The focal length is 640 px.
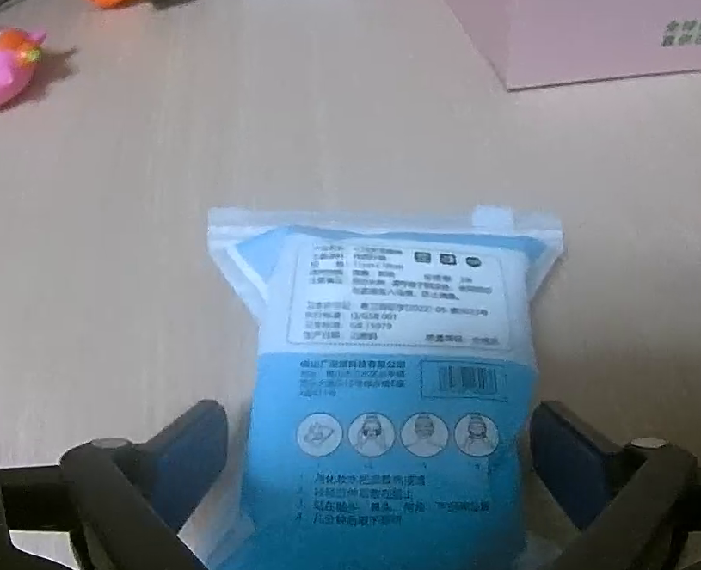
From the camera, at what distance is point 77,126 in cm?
26.8

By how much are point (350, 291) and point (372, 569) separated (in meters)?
0.057

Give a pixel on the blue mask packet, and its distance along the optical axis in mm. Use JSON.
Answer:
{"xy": [388, 368], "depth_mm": 122}

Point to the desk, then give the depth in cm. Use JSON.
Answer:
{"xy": [48, 239], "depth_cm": 22.7}

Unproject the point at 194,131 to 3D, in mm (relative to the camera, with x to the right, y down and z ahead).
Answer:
(-66, -63, 257)

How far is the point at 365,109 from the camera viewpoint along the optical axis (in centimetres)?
25.6

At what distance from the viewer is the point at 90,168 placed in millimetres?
249

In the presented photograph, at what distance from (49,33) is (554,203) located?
0.998 feet

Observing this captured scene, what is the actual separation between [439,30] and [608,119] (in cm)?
9.7

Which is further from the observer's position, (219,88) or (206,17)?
(206,17)

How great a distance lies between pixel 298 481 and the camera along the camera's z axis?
111 mm

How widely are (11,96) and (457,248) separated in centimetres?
25.0

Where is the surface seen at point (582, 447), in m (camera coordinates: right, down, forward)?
(0.042, 0.030, 0.109)

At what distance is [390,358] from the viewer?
0.124 metres

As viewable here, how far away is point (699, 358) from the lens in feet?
0.573

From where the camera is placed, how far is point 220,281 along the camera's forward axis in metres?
0.208

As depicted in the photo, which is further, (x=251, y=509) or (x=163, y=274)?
(x=163, y=274)

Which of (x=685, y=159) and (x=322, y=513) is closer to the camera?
(x=322, y=513)

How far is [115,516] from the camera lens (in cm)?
7.8
